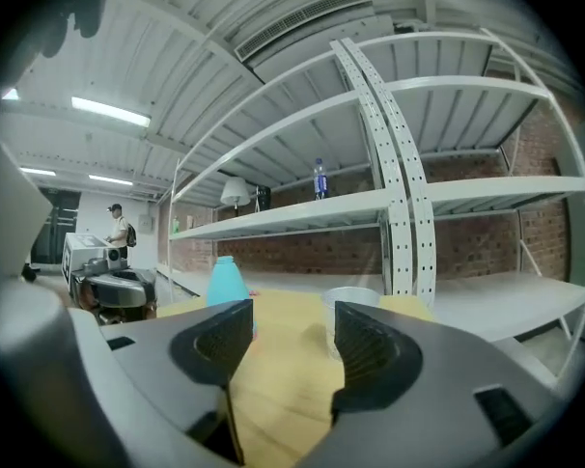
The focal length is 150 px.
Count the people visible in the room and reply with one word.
One

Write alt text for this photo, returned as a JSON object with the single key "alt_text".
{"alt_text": "Fisheye view past a dark gripper toward a yellow surface with a light blue object and a whitish cup, with white metal shelves, a brick wall and a person in a cap in the background."}

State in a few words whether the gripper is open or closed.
The gripper is open.

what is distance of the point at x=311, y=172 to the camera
1051 millimeters

